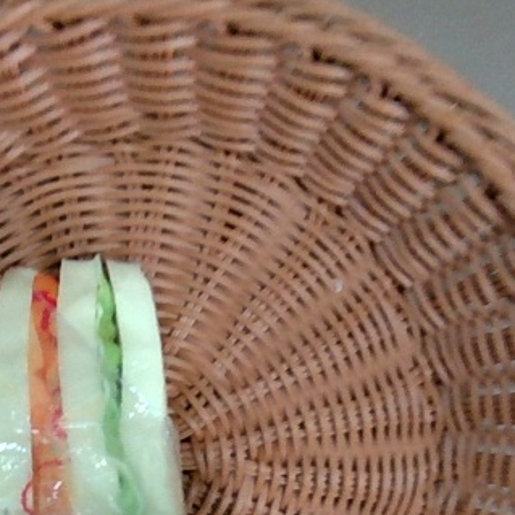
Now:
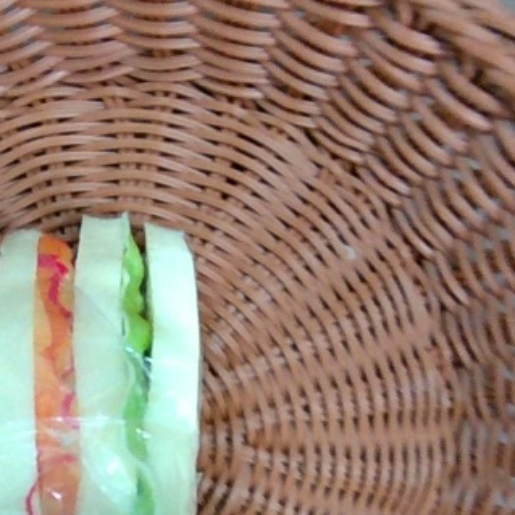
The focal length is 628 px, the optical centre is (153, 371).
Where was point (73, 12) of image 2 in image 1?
[86, 85]
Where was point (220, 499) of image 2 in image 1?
[226, 509]
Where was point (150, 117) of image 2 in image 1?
[156, 170]
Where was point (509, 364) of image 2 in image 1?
[482, 382]
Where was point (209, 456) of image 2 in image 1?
[216, 470]
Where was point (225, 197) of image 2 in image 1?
[224, 240]
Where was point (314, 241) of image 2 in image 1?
[305, 276]
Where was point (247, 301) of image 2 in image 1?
[247, 331]
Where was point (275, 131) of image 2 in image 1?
[267, 179]
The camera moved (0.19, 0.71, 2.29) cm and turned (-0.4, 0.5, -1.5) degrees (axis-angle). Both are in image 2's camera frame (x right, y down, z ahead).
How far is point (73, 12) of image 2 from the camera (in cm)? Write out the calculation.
Match in image 1: (86, 85)
Lens distortion: small
With the camera's turn undone = (86, 85) rotated by (0.4, -0.5, 1.5) degrees = (88, 78)
Shift in y = 78 − 12 = 66 px
Pixels from centre = 78 − 371 = -293 px
Depth = (focal length × move down − pixels from centre × move ahead) / shift = (628 × 0.71 − (-293) × 2.29) / 66 = (445.88 − (-670.97)) / 66 = 1116.85 / 66 = 16.9 cm
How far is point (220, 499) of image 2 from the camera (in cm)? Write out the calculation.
Match in image 1: (226, 509)
Lens distortion: small
With the camera's turn undone = (226, 509) rotated by (0.4, -0.5, 1.5) degrees = (217, 506)
Shift in y = 506 − 499 = 7 px, too small to triangulate
Estimated depth ≈ 20.3 cm
